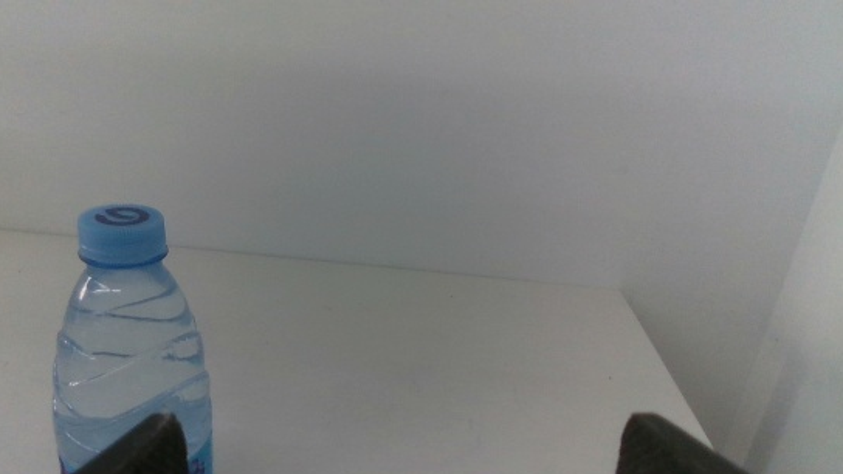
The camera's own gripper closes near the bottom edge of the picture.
- the bottle left-right relation to gripper: left
- approach-axis distance from the gripper tips to the bottle: 0.14m
